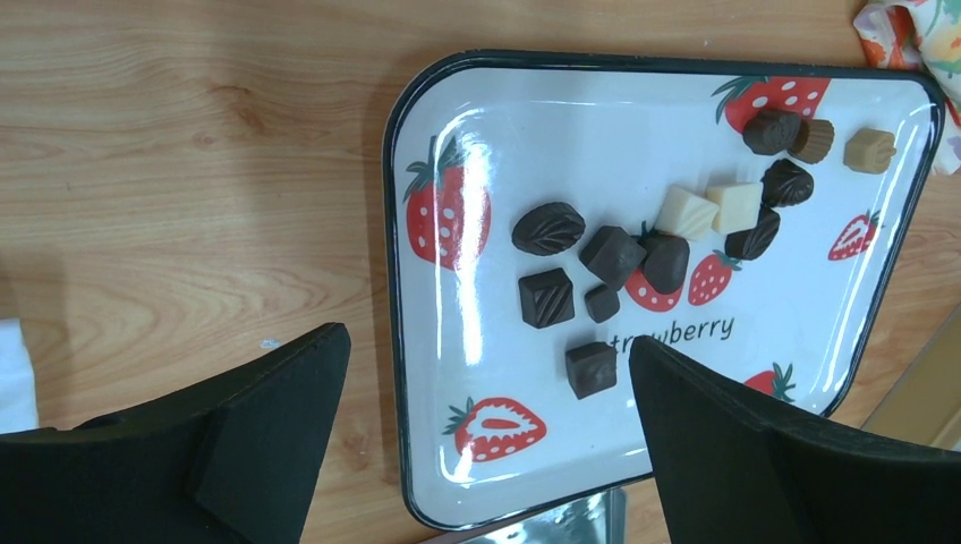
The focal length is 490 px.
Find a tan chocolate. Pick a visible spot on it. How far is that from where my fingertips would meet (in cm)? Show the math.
Where the fingertips would meet: at (486, 338), depth: about 14.9 cm
Tan chocolate: at (869, 152), depth: about 29.5 cm
Forward = object depth - fingertip depth = 29.5 - 14.9 = 14.6 cm
Right of the fingertips: about 23.3 cm
Down from the fingertips: about -9.5 cm
Straight-line distance = sqrt(forward^2 + right^2 + down^2) = sqrt(14.6^2 + 23.3^2 + (-9.5)^2) = 29.1 cm
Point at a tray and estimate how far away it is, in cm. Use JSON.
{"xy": [578, 129], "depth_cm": 23.8}
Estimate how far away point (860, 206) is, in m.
0.329
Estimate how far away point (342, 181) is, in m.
0.215
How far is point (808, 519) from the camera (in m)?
0.065
